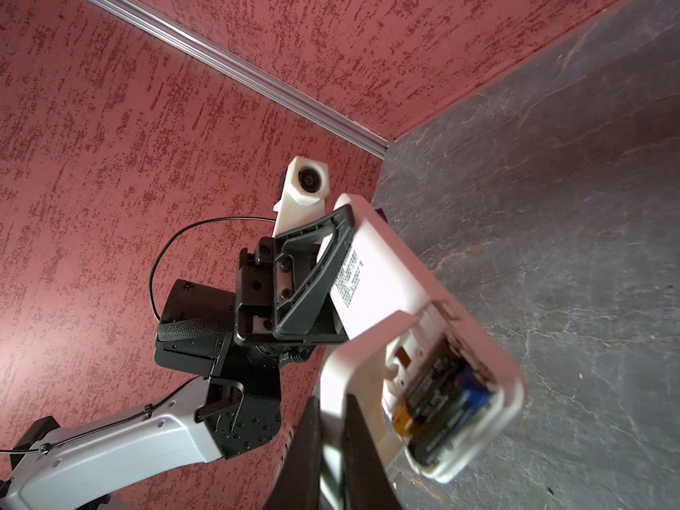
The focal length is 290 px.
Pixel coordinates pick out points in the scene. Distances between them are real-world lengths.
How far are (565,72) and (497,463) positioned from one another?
1.321 ft

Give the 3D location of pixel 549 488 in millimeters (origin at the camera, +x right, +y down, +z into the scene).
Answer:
(166, 174, 241)

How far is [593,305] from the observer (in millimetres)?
251

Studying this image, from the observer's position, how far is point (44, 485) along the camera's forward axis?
24.5 centimetres

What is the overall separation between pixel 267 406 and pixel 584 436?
25.3cm

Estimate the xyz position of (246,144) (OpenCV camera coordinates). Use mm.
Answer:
(-227, -248, 673)

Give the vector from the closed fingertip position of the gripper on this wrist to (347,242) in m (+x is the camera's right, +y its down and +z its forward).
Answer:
(0.009, -0.055, 0.055)

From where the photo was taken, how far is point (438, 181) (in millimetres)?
501

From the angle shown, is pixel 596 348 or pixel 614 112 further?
pixel 614 112

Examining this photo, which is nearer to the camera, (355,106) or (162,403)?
(162,403)

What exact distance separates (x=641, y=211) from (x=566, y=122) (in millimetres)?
132

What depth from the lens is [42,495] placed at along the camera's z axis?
0.245 m

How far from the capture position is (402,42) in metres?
0.465

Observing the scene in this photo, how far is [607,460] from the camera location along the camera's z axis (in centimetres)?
21.6

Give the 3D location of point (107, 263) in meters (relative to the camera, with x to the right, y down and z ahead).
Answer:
(-0.489, 0.016, 0.580)

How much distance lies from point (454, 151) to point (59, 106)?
76.4 cm

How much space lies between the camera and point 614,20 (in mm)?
307

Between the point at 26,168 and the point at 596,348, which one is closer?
the point at 596,348

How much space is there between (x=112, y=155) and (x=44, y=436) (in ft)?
1.621

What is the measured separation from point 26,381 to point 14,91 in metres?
0.527

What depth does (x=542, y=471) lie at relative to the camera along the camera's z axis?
248mm

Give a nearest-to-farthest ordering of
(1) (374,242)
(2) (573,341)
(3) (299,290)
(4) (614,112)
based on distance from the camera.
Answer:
(1) (374,242) → (3) (299,290) → (2) (573,341) → (4) (614,112)

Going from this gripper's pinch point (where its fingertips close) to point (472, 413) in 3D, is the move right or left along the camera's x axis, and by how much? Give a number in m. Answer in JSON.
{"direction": "right", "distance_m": 0.044}

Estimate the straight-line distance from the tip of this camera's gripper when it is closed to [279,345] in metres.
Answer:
0.104

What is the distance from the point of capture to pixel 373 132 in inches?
29.77

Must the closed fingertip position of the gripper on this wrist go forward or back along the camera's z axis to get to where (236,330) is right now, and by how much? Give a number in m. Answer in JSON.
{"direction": "forward", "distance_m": 0.088}

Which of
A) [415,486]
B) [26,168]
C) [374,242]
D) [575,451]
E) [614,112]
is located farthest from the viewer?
[26,168]
